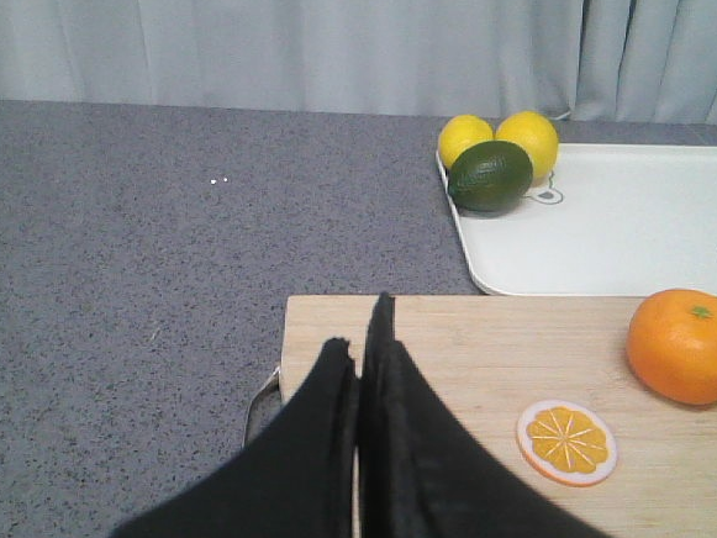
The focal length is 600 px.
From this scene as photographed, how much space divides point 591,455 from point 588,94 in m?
0.543

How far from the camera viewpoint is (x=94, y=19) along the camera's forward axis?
67.4cm

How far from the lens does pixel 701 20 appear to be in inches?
27.63

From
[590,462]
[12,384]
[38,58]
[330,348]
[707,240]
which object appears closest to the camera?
[330,348]

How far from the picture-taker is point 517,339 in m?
0.432

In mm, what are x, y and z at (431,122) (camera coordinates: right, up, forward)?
(91, 183, 750)

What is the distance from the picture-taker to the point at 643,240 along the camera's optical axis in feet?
1.822

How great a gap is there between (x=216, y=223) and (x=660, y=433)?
1.280 ft

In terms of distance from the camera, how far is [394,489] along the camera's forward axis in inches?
2.97

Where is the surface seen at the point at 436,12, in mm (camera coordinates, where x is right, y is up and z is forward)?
(90, 295, 687)

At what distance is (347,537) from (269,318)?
39.6cm

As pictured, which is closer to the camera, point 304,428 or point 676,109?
point 304,428

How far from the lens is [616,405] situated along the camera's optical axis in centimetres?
39.1

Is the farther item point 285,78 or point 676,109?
point 676,109

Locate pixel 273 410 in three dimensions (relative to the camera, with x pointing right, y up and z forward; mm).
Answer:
(-54, -90, 391)

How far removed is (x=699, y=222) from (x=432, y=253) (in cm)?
27.1

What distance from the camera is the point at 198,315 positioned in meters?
0.460

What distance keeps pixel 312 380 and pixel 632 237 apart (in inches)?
20.71

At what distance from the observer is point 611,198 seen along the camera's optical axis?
0.615 meters

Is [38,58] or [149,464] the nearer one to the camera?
[149,464]

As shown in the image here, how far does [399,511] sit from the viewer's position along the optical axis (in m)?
0.071

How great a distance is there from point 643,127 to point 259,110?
1.612 feet

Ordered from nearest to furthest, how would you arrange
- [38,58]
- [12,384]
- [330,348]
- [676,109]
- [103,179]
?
[330,348]
[12,384]
[103,179]
[38,58]
[676,109]
